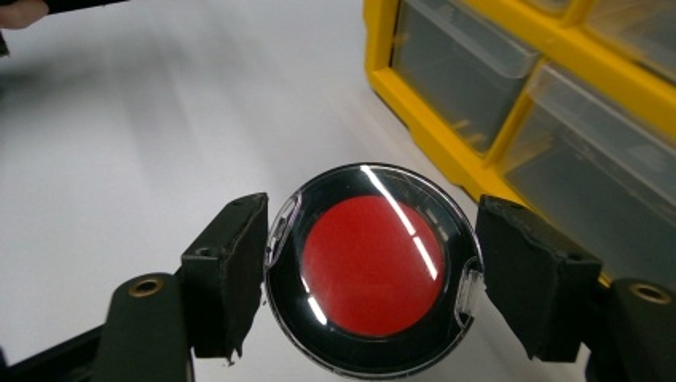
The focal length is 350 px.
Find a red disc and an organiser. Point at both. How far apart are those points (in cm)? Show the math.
Red disc: at (373, 269), depth ~ 8.4 cm
Organiser: at (461, 61), depth ~ 21.8 cm
Gap in the image plane ~ 12.3 cm
Depth gap = 21.8 - 8.4 = 13.4 cm
Total distance = sqrt(gap in the image plane**2 + depth gap**2) = sqrt(12.3**2 + 13.4**2) = 18.2 cm
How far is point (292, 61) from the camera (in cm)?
33.7
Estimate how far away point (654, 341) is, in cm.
5.0
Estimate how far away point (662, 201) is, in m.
0.149
